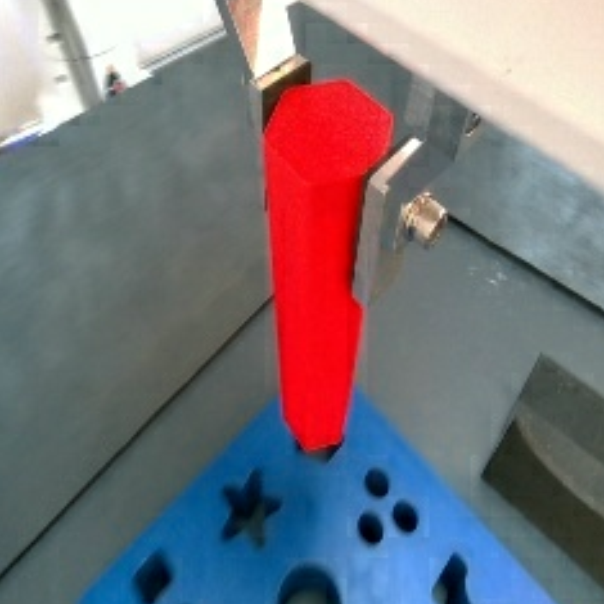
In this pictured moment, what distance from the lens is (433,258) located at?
50.0 cm

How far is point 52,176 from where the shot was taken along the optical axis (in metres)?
0.336

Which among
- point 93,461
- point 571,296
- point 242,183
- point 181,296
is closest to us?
point 93,461

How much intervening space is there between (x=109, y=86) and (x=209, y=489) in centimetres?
37.4

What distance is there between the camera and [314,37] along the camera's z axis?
501 mm

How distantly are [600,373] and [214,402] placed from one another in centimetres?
39.3

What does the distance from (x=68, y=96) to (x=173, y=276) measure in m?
0.226

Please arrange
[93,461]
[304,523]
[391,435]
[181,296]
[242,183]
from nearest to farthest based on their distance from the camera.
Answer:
1. [304,523]
2. [391,435]
3. [93,461]
4. [181,296]
5. [242,183]

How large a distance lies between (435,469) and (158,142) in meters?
0.346

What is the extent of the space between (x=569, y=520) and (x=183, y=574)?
11.26 inches

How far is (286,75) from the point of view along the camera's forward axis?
13.3 cm

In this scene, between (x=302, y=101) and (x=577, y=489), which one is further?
(x=577, y=489)

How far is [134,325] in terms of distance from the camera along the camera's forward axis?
14.51 inches

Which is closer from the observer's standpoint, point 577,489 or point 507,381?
point 577,489

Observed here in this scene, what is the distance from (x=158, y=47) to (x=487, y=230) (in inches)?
27.04

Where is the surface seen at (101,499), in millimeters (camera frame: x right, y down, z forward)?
(-172, 128, 339)

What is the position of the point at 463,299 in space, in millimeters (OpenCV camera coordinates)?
(186, -2, 464)

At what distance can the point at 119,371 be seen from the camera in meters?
0.359

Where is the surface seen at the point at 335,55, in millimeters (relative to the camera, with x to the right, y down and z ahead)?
(43, -237, 518)

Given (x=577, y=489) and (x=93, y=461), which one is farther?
(x=93, y=461)

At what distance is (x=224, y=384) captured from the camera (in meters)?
0.402

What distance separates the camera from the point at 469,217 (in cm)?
51.8

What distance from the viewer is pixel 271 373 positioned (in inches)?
16.09
